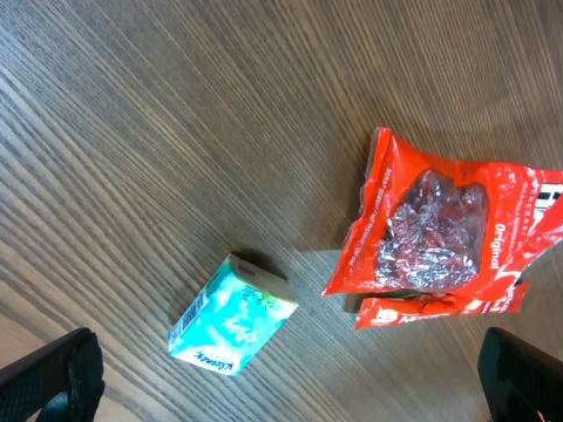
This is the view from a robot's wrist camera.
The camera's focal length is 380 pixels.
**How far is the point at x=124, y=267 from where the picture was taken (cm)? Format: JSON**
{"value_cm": 23.3}

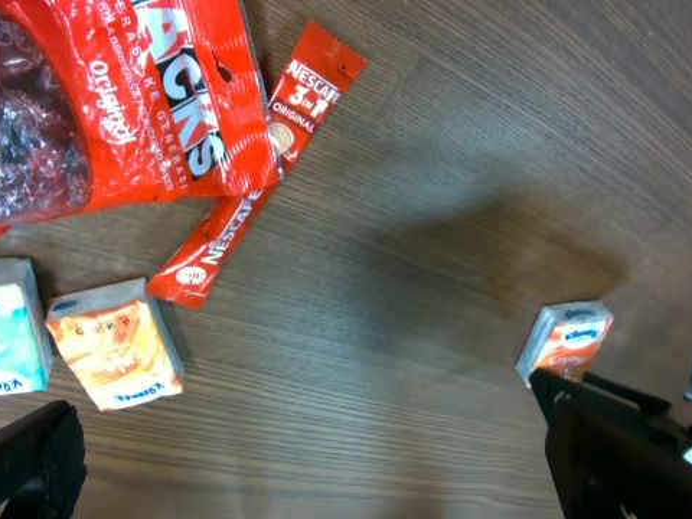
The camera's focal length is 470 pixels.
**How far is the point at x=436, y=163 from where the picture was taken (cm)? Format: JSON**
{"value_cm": 26.7}

